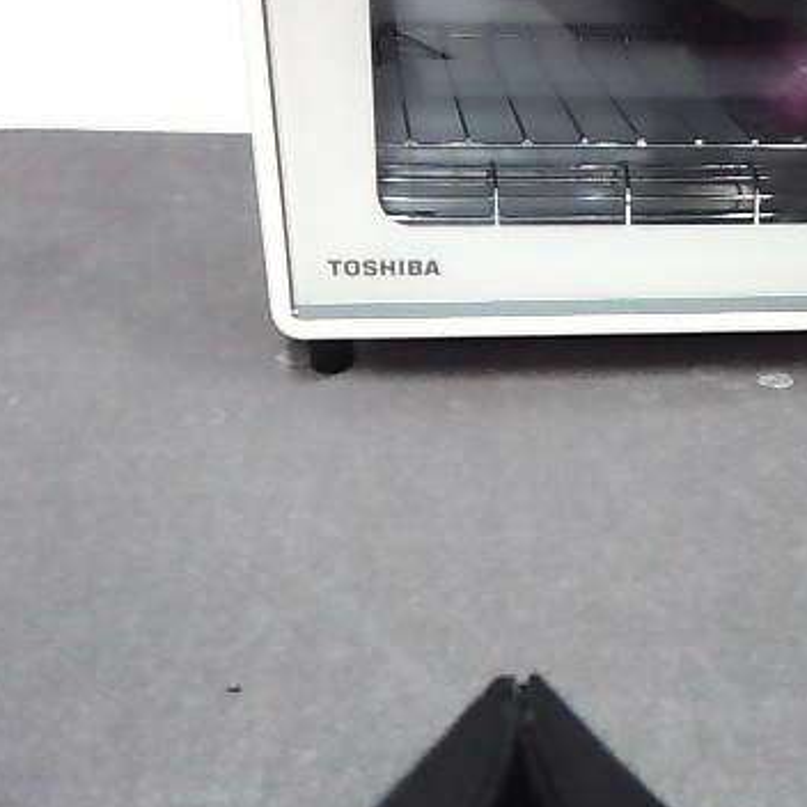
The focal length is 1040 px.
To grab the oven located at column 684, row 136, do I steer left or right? Right.
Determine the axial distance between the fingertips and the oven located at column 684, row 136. 297 mm.
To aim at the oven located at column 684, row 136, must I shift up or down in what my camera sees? Up.
